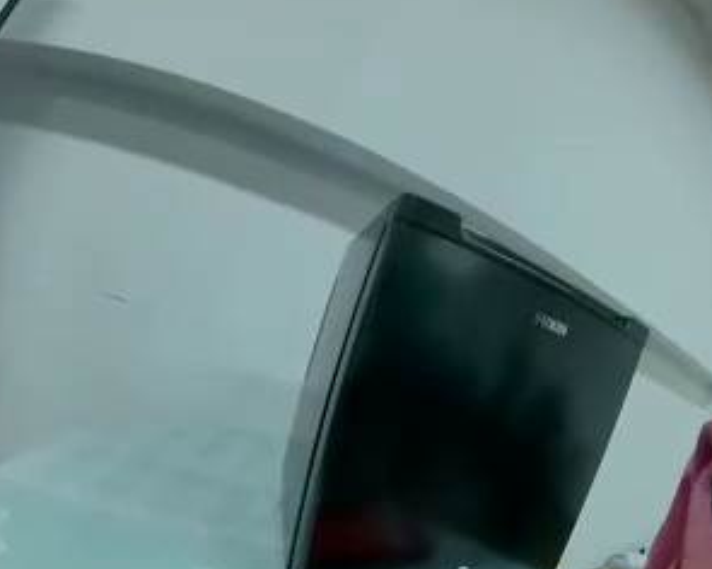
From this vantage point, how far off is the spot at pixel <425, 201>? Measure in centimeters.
The spot at pixel <425, 201> sits about 35.5 centimeters away.
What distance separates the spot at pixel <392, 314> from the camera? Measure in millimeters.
Maybe 344 millimeters.
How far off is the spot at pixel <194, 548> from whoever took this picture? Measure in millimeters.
About 394 millimeters.
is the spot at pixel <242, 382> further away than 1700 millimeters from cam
no
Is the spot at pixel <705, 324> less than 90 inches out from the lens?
yes
